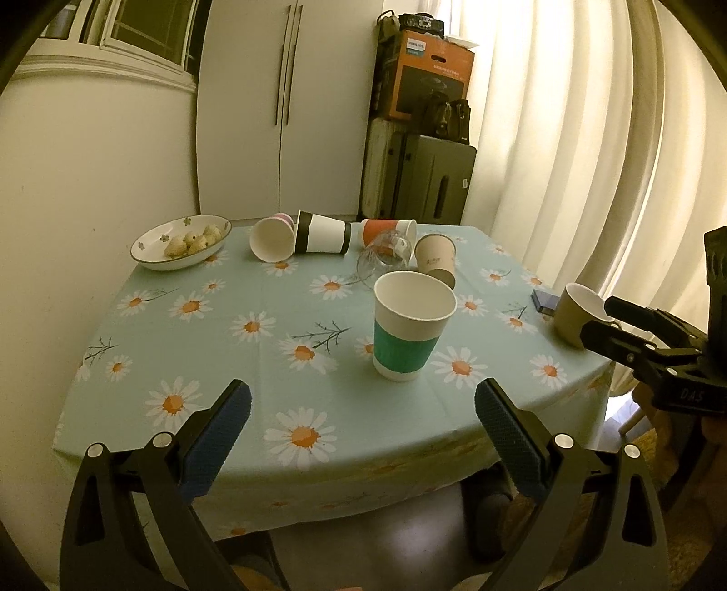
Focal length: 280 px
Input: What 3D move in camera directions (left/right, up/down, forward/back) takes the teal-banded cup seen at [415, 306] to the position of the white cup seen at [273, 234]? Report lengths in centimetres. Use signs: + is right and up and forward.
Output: (-19.2, 11.2, 14.9)
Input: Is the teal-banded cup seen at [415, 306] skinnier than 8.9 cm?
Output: Yes.
